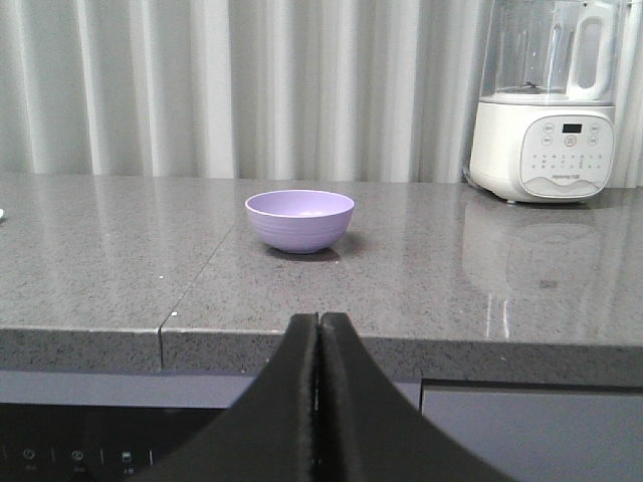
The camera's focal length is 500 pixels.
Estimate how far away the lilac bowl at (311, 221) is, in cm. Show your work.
Real span ~ 11.4 cm
Edges: (250, 221), (349, 221)
Apparent span = 349 - 250 = 99 px
Distance from the camera = focal length * real span / apparent span = 500 * 11.4 / 99 = 57.6 cm
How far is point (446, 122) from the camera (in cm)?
102.0
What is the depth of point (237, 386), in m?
0.432
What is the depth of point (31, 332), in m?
0.422
